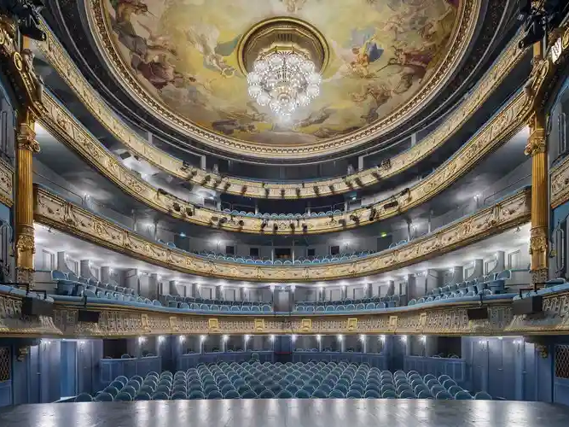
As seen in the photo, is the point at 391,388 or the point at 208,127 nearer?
the point at 391,388

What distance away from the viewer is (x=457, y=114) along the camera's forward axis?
1909 cm

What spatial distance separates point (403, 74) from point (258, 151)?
11.9 m

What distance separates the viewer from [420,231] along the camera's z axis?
25773 millimetres

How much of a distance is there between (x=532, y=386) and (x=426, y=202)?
35.5 feet

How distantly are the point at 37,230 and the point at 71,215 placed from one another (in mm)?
1093

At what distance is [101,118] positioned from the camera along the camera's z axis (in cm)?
1813

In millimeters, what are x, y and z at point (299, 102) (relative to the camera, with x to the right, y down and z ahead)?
(749, -5388, 21579)

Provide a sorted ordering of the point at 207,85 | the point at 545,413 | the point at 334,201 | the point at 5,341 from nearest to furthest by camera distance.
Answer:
the point at 545,413
the point at 5,341
the point at 207,85
the point at 334,201

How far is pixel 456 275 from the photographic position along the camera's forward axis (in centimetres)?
2132

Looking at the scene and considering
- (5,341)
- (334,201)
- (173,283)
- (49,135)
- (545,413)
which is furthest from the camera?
(334,201)

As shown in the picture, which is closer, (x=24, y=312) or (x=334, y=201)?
(x=24, y=312)

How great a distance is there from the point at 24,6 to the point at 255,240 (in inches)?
896

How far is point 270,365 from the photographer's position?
19.9 metres

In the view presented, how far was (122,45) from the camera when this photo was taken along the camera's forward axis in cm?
1860

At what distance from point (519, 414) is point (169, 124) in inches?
859

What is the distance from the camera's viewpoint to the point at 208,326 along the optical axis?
23403 millimetres

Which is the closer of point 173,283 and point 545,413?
point 545,413

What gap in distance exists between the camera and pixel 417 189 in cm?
2187

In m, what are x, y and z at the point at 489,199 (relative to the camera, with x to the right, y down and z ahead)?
(8.74, -0.60, 18.90)

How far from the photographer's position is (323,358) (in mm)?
27440

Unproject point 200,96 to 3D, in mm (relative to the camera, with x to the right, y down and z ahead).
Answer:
(-4372, -6135, 23136)

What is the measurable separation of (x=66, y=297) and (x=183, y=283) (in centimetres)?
1718
